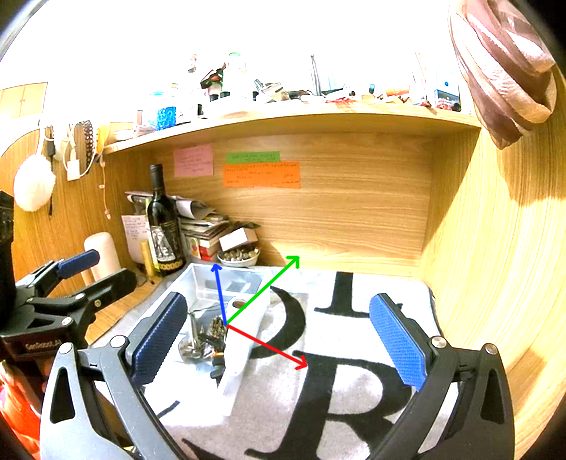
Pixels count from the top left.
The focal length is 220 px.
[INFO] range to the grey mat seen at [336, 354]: 27.8 centimeters.
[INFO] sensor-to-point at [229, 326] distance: 31.5 centimeters.
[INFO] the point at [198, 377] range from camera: 23.8 centimeters.
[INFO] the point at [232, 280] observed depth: 39.0 centimeters.
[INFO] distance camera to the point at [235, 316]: 32.2 centimeters.
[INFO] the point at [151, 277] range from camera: 47.1 centimeters.
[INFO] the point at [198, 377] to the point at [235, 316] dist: 11.3 centimeters.
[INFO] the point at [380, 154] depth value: 40.1 centimeters.
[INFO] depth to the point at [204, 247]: 49.4 centimeters.
